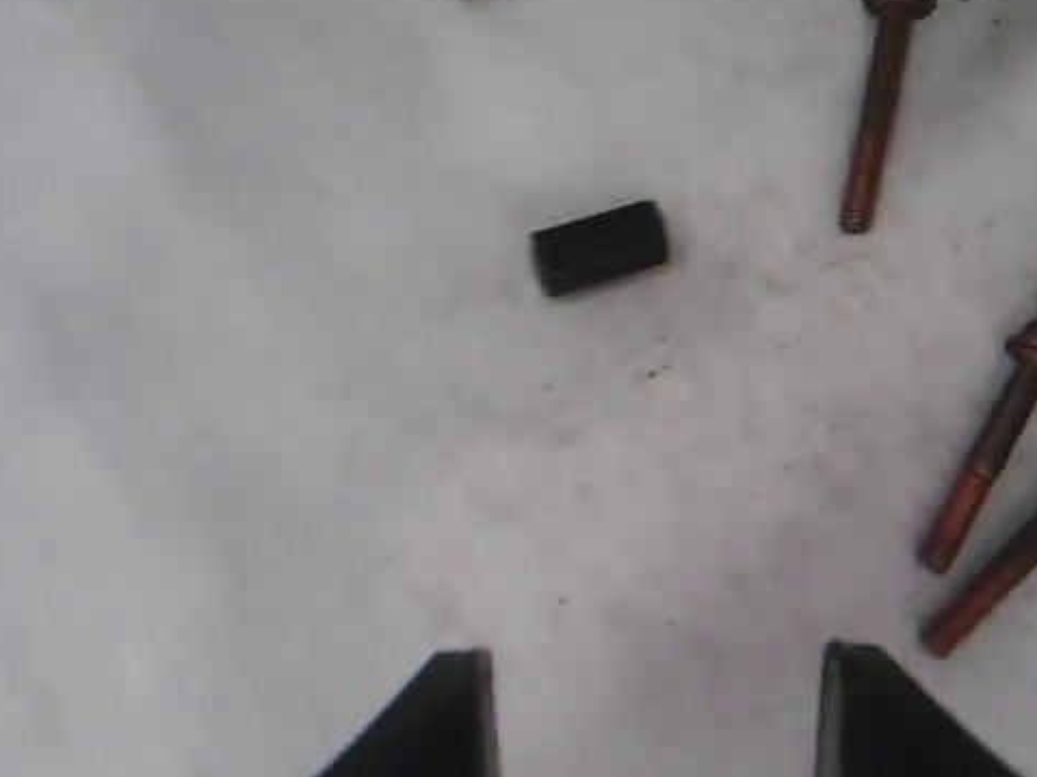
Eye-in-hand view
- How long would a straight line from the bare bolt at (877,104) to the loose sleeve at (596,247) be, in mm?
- 91 mm
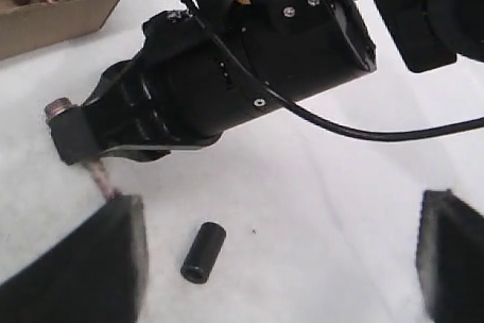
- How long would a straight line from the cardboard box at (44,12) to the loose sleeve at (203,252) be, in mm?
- 167 mm
